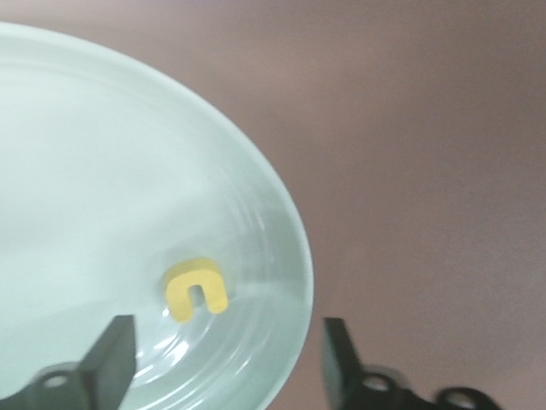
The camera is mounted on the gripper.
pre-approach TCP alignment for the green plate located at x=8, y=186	left: 7.4 cm, up: 5.8 cm
